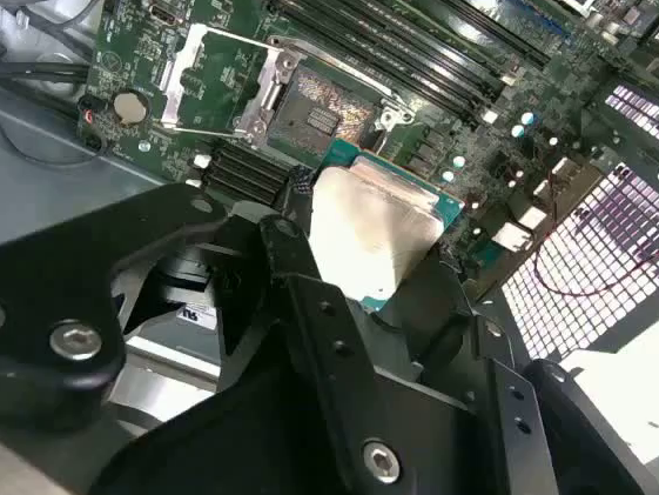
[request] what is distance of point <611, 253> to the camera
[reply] about 10.0 inches
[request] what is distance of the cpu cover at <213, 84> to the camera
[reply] about 11.6 inches
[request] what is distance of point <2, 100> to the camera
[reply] about 12.1 inches
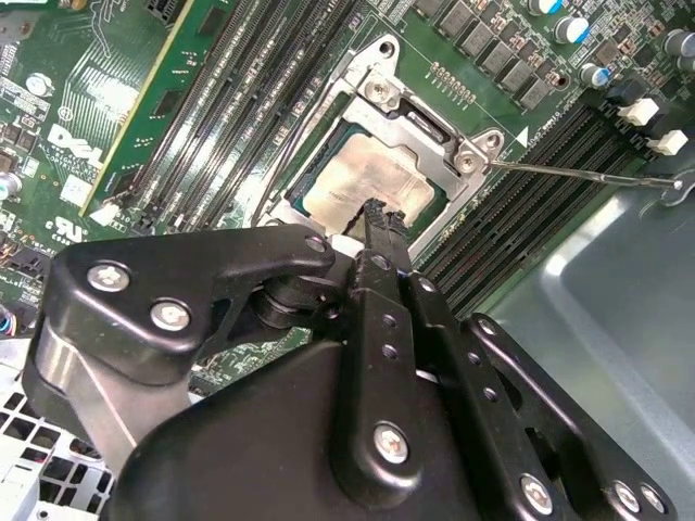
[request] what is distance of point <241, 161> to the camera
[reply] about 6.7 inches
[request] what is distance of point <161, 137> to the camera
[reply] about 6.2 inches
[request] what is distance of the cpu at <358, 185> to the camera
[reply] about 6.7 inches
